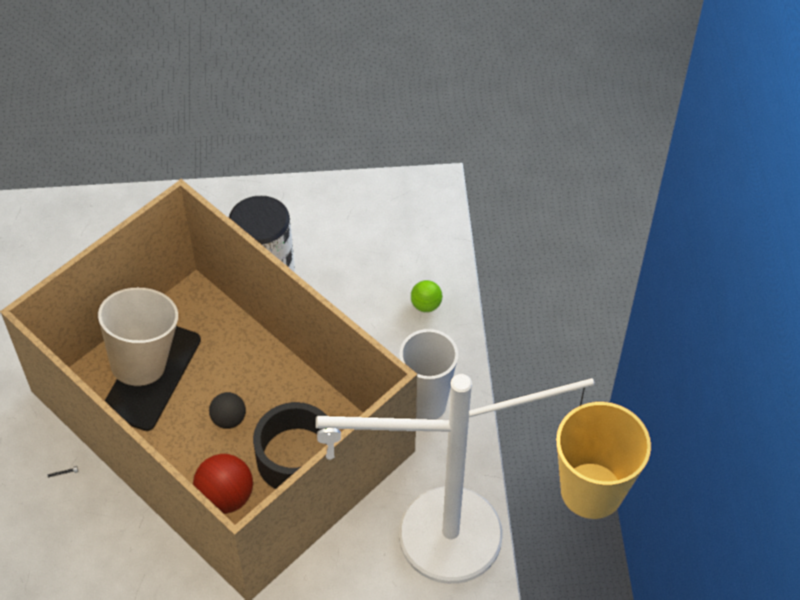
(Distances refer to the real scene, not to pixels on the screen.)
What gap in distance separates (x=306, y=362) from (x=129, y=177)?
1270mm

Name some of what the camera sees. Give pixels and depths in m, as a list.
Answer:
- ball (426, 296): 1.791 m

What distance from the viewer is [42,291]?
1.640 meters

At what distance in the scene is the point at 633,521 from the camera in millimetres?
2387

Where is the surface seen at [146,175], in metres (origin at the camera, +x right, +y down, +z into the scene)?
(-0.500, -0.246, 2.930)

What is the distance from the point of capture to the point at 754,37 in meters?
1.568

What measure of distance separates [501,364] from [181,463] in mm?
1078

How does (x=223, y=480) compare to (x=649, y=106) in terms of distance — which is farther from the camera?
(x=649, y=106)

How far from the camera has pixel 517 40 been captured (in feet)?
10.306

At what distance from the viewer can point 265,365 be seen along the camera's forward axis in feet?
5.820

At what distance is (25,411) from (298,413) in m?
0.326

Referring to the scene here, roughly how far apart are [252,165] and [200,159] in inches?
4.15

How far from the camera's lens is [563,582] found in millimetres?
2444

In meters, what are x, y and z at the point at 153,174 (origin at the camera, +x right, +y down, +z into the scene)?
(-0.487, -0.248, 2.931)

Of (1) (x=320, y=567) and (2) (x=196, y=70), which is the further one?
(2) (x=196, y=70)

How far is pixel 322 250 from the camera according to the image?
1875 mm

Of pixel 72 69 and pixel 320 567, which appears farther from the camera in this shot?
pixel 72 69

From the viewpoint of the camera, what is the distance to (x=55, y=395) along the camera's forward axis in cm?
167.2
